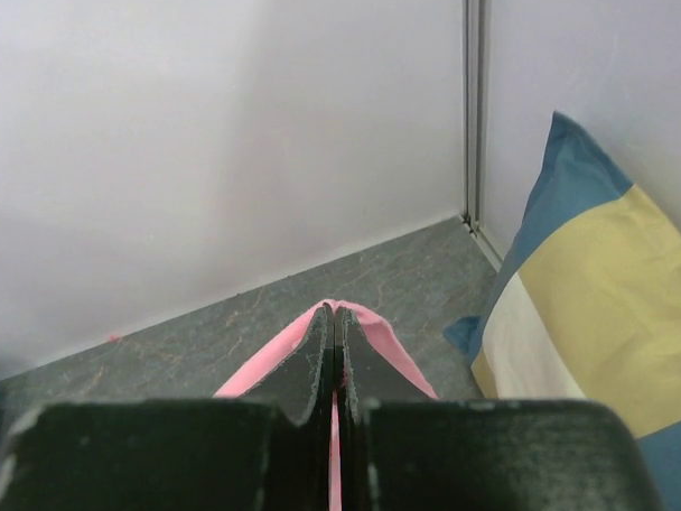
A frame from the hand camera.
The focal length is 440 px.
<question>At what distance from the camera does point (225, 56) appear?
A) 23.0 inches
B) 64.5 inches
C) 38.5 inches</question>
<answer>A) 23.0 inches</answer>
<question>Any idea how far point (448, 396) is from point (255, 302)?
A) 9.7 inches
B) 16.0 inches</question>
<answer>B) 16.0 inches</answer>
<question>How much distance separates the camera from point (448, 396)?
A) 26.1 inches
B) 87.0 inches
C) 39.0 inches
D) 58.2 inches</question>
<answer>A) 26.1 inches</answer>
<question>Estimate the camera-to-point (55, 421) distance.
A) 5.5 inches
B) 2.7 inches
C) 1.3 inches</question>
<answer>C) 1.3 inches</answer>
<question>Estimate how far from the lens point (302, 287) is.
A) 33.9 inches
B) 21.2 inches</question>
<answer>A) 33.9 inches</answer>
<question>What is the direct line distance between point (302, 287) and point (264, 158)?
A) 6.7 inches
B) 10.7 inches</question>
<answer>B) 10.7 inches</answer>
